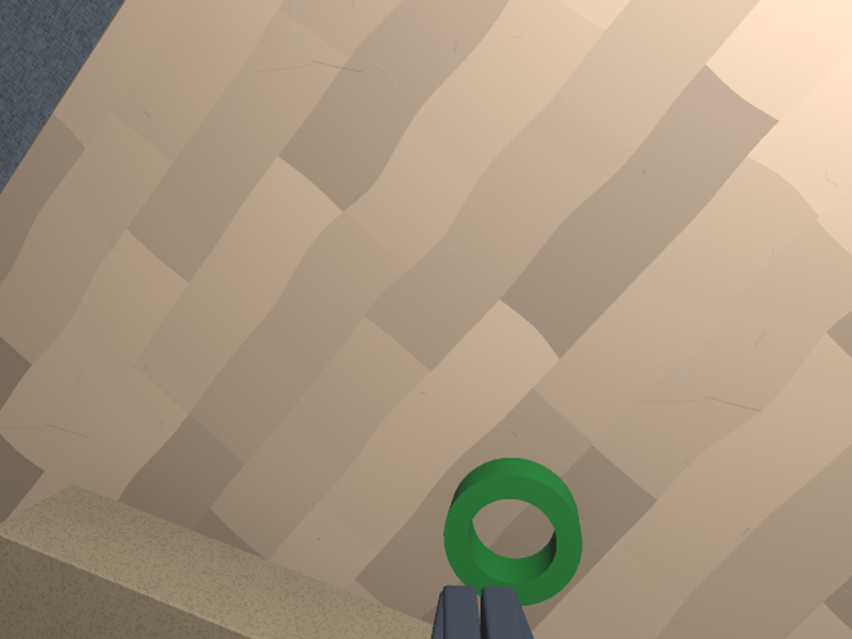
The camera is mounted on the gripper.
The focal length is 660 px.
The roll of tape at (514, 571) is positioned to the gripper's right.
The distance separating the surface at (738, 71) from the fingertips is 7.7 in.
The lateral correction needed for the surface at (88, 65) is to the left.
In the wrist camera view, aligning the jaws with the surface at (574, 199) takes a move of 1.6 in to the right and 3.3 in up.
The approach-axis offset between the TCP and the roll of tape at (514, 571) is 4.2 in.
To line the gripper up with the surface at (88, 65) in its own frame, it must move 5.3 in up.
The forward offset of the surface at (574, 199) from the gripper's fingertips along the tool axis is 4.9 in.
